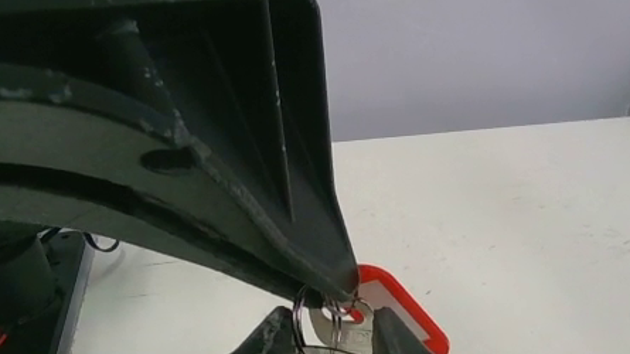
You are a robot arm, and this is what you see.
end effector to the red tag near (382, 290) axial (inches) ... 0.4
gripper lateral delta to the red tag near (382, 290) (inches; positive means right) ... +0.5
